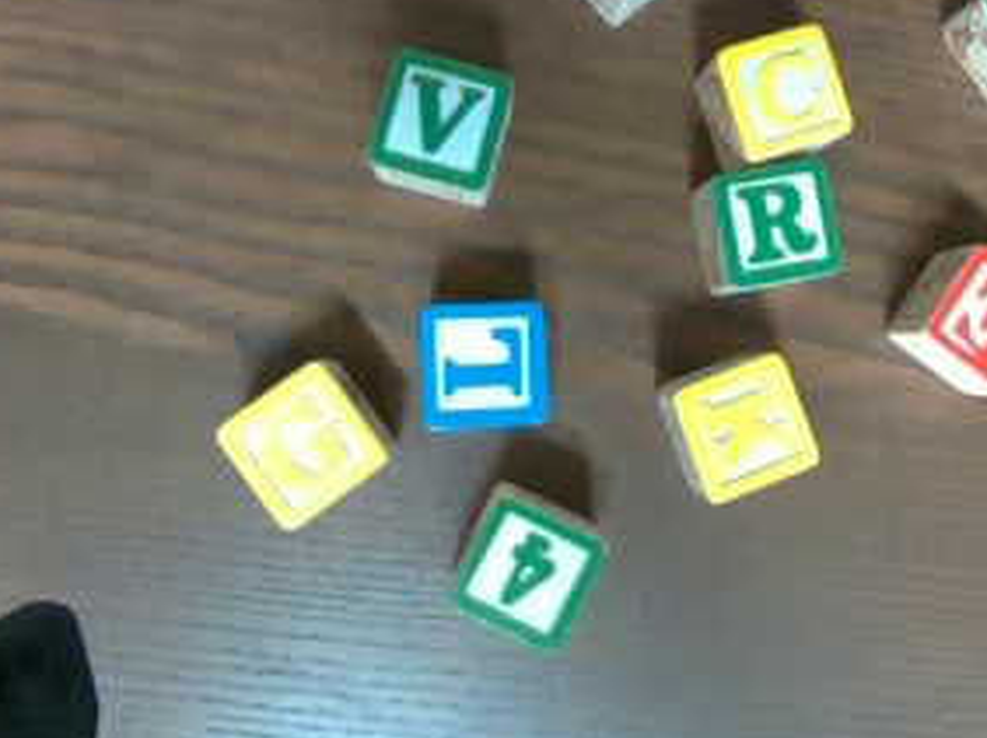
Width across the cube near (302, 442), please.
33 millimetres
Estimate depth: the cube near (302, 442).
271 millimetres
